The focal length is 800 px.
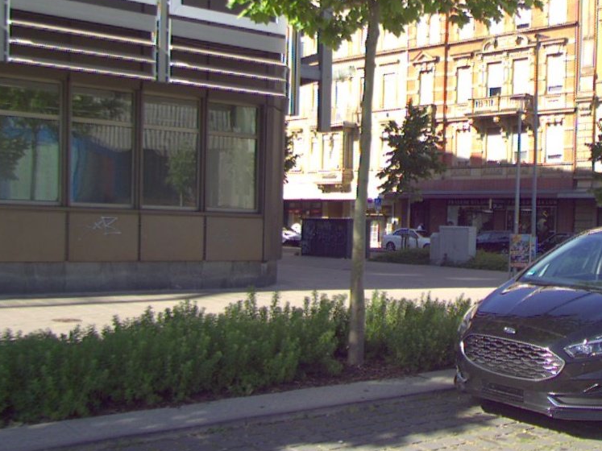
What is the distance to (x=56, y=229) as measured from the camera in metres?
14.2

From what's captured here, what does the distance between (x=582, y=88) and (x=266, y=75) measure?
30.5 metres

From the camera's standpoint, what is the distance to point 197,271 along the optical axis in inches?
608

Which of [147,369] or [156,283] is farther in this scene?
[156,283]

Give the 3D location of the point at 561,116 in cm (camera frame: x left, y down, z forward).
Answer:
(-1407, -567, 4199)

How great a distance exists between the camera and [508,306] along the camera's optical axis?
6484 mm

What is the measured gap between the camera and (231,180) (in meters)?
15.9

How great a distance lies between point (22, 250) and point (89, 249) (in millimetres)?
1079

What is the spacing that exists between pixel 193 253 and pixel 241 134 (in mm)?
2526

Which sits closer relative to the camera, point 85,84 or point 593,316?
point 593,316

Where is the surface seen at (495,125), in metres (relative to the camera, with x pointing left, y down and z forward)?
(-11.28, -5.59, 45.41)

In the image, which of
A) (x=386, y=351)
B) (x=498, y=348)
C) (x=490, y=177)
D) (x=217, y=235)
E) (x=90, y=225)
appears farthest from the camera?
(x=490, y=177)

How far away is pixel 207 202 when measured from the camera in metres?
15.6

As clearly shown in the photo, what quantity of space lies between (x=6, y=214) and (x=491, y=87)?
36.6 meters

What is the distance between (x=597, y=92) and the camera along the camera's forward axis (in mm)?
40003

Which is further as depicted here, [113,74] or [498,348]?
[113,74]

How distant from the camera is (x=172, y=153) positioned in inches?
828

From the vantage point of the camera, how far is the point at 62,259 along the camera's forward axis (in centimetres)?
1424

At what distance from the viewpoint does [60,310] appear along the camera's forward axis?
38.5ft

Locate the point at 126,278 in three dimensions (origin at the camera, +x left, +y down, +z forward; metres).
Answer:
(3.07, 0.92, 14.79)

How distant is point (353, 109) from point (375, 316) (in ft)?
149

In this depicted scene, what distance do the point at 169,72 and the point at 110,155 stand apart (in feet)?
22.1

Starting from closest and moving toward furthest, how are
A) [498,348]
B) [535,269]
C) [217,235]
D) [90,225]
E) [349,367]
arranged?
[498,348] → [535,269] → [349,367] → [90,225] → [217,235]
